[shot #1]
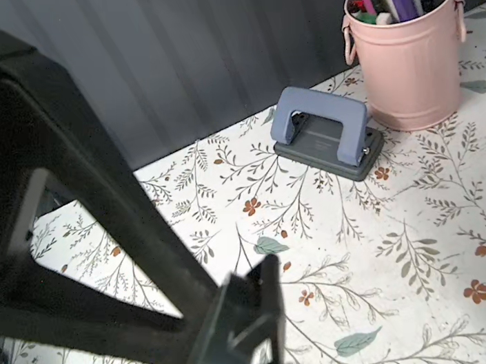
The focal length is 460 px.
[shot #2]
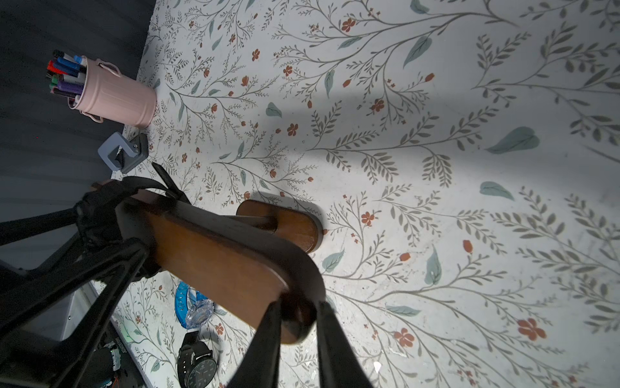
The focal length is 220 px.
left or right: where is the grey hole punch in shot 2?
left
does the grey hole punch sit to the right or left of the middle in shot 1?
right
